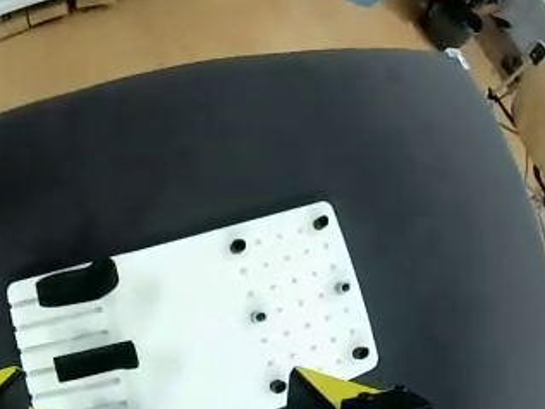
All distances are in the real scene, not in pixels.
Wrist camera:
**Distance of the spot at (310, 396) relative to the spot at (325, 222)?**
23.5 centimetres.

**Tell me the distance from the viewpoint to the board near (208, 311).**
27.7 centimetres.

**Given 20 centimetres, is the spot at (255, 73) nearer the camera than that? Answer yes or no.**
No.

